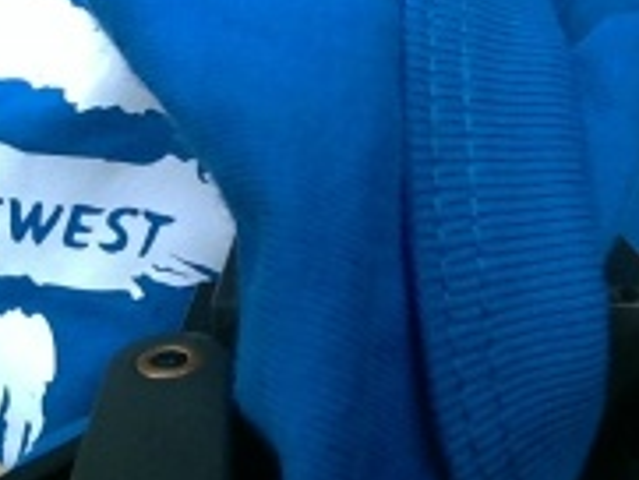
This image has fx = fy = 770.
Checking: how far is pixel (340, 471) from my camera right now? approximately 0.07 meters
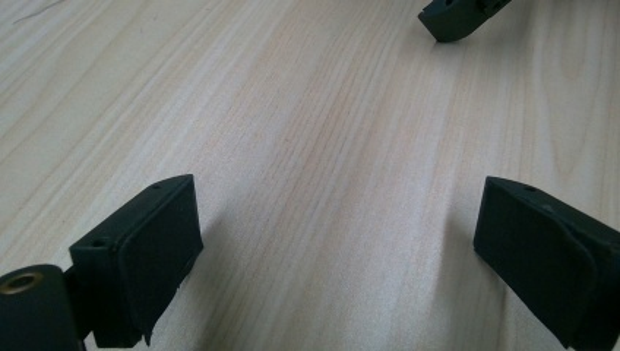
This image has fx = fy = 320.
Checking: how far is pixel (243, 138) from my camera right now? approximately 0.12 meters
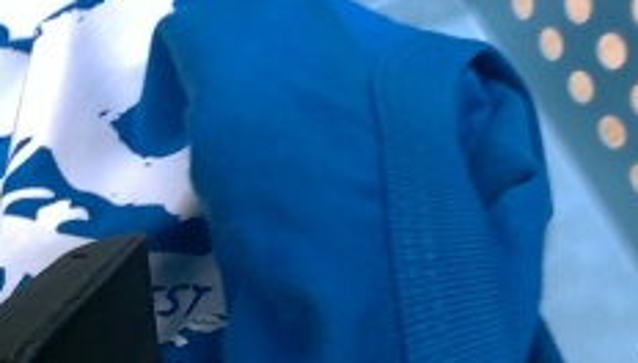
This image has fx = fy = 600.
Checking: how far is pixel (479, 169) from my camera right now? approximately 0.10 meters
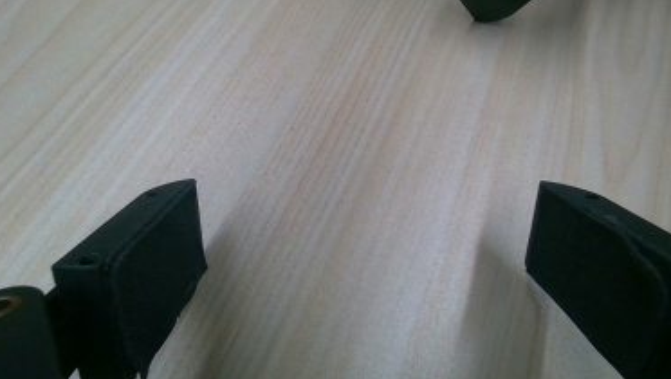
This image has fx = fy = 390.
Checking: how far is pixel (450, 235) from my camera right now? approximately 0.11 meters
